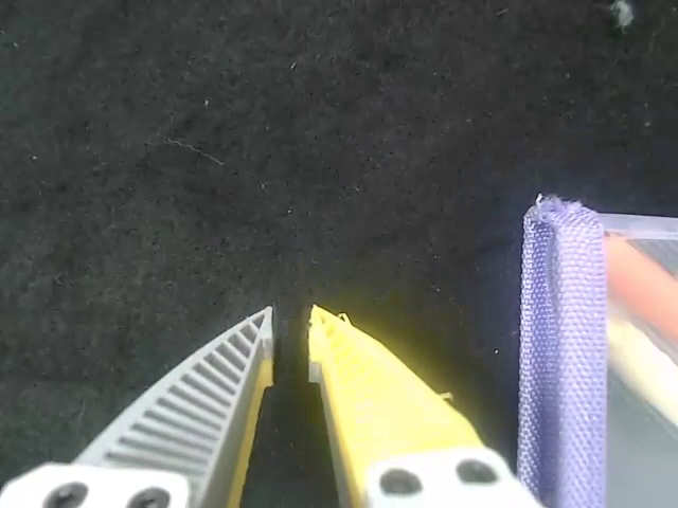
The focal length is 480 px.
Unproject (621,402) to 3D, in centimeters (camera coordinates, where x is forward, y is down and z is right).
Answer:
(13.8, 4.4, 8.4)

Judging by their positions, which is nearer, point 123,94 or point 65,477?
point 65,477

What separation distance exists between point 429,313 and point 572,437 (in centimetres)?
5.1

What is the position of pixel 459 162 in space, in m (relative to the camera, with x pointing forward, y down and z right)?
(0.152, -0.027, 0.042)

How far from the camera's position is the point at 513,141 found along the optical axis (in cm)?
15.2

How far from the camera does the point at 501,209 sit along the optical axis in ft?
0.493

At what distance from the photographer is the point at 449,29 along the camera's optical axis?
0.155 metres

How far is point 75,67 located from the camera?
16.2 centimetres

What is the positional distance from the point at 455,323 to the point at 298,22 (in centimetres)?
11.0

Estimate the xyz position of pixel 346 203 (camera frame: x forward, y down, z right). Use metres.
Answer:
(0.154, -0.014, 0.006)

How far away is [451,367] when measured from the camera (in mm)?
148

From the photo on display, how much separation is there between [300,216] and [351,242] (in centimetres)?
1.8

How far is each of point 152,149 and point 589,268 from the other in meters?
0.135

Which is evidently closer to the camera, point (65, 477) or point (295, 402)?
point (65, 477)

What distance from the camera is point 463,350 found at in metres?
0.148

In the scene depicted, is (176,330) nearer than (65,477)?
No

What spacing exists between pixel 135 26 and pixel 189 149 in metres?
0.046

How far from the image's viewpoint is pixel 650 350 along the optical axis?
5.65 inches

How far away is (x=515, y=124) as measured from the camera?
15.2 centimetres

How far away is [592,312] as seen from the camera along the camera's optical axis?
12.4 cm

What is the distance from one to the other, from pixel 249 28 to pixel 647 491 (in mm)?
185
